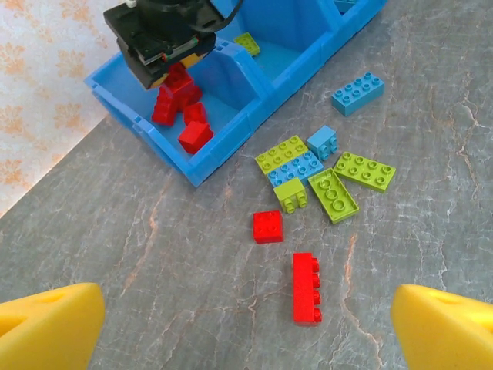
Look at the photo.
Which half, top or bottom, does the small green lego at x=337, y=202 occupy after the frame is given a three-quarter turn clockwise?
top
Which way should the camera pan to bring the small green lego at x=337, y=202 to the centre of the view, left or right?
right
